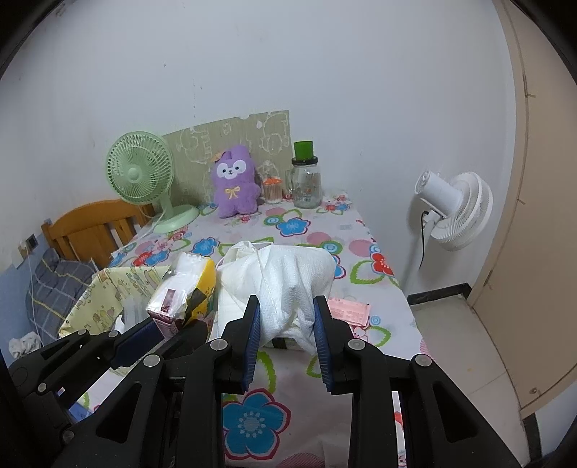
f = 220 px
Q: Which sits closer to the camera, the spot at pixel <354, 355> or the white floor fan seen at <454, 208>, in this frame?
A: The spot at pixel <354, 355>
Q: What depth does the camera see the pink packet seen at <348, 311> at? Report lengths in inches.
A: Approximately 12.0 in
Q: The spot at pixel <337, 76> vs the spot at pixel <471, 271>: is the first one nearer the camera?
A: Yes
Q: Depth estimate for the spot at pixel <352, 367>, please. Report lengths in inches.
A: Approximately 2.7 in
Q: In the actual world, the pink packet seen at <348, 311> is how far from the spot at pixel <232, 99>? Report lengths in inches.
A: Approximately 26.0 in
